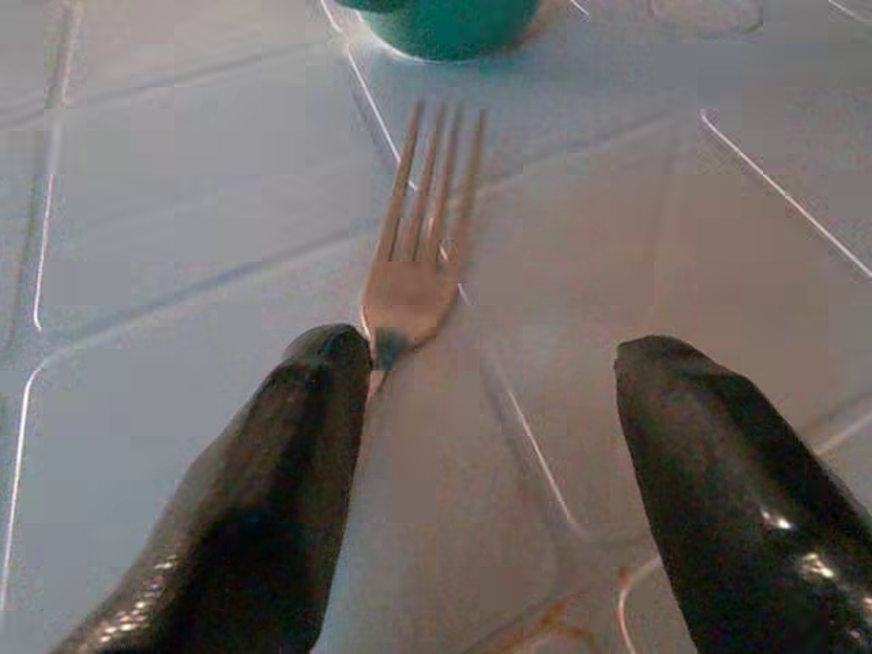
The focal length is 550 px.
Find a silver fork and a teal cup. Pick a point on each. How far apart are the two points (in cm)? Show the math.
Silver fork: pixel (410, 293), depth ≈ 13.7 cm
Teal cup: pixel (443, 30), depth ≈ 17.7 cm
Gap in the image plane ≈ 8.7 cm
Depth gap = 17.7 − 13.7 = 4.0 cm
Distance = √(gap in the image plane² + depth gap²) = √(8.7² + 4.0²) = 9.6 cm
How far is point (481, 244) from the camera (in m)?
0.148
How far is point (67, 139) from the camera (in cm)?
18.6
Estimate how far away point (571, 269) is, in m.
0.143
